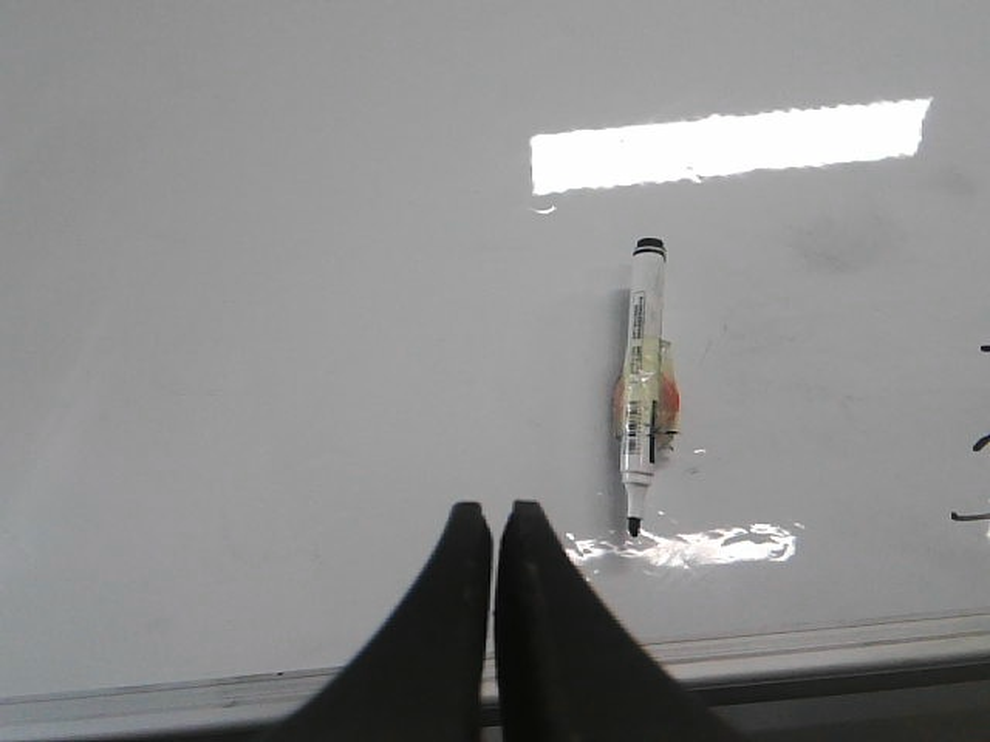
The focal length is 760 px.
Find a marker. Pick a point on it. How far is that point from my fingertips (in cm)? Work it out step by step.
Where the fingertips would meet: pixel (493, 556), depth ≈ 11.6 cm
Marker: pixel (641, 370), depth ≈ 34.1 cm
Ahead = object depth - fingertip depth = 34.1 - 11.6 = 22.5 cm
Right of the fingertips ≈ 6.5 cm
Down from the fingertips ≈ -2.0 cm
Straight-line distance = √(ahead² + right² + down²) = √(22.5² + 6.5² + (-2.0)²) = 23.5 cm
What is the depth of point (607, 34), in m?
0.44
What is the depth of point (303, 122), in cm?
41.5
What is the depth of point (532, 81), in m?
0.42
